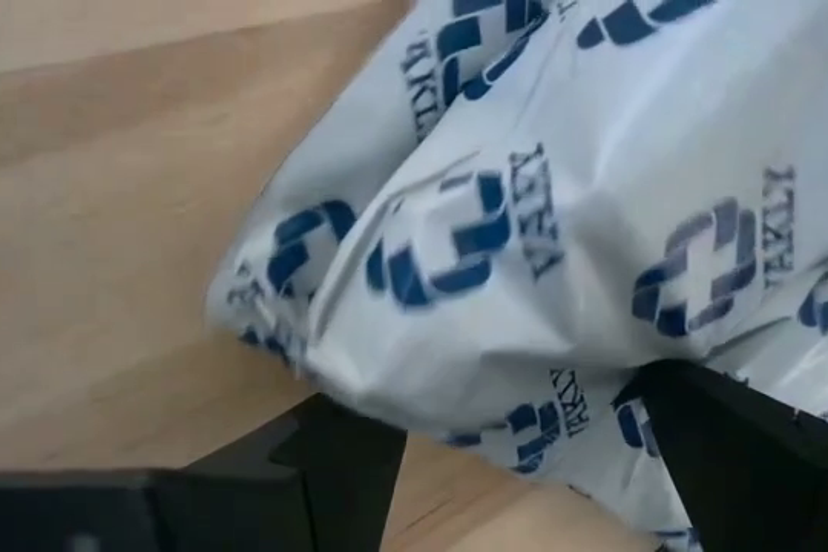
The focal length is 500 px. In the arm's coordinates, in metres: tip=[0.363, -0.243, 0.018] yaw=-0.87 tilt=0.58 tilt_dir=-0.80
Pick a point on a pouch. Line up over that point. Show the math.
Pouch: pixel (604, 200)
Where the gripper would land: (530, 368)
Offset right in the image: about -0.008 m (measured parallel to the ground, though from here the point appears right of the landing spot)
Offset up in the image: about 0.041 m
Image right, in the arm's axes = (cos(yaw), sin(yaw)) = (cos(-0.87), sin(-0.87)) = (0.645, -0.764)
Image up, in the arm's axes = (-sin(yaw), cos(yaw)) = (0.764, 0.645)
Move = offset right * image right + offset up * image up = -0.008 * (0.645, -0.764) + 0.041 * (0.764, 0.645) = (0.026, 0.033) m
New position = tip + move = (0.363, -0.243) + (0.026, 0.033) = (0.389, -0.210) m
Length of the move = sqrt(0.026^2 + 0.033^2) = 0.042 m
Lined up to begin with (within 0.02 m)? 0.042 >= 0.02, so no
